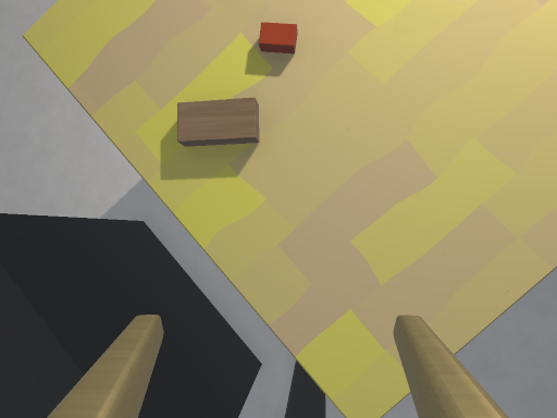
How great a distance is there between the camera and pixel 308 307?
0.350 meters

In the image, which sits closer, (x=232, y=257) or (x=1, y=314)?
(x=232, y=257)

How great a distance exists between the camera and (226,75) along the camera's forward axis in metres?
0.375

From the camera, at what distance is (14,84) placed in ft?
4.069

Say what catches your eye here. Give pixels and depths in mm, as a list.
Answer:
- block (277, 37): 353 mm

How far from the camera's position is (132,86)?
1.273 ft

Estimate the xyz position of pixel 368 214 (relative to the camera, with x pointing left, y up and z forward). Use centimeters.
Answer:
(-8.9, -0.6, 34.9)

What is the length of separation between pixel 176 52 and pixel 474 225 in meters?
0.356

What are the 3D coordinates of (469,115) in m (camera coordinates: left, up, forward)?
(-0.186, 0.091, 0.343)

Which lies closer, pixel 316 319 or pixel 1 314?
pixel 316 319

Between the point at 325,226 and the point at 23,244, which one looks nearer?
the point at 325,226

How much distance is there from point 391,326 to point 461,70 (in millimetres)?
260

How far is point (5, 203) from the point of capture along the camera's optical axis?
3.989 feet

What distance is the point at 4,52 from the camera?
1.253 meters

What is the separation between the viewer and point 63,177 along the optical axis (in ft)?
3.921

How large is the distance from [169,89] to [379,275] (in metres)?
0.295

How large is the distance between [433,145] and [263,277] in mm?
213

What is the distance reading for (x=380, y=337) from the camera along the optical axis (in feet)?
1.116
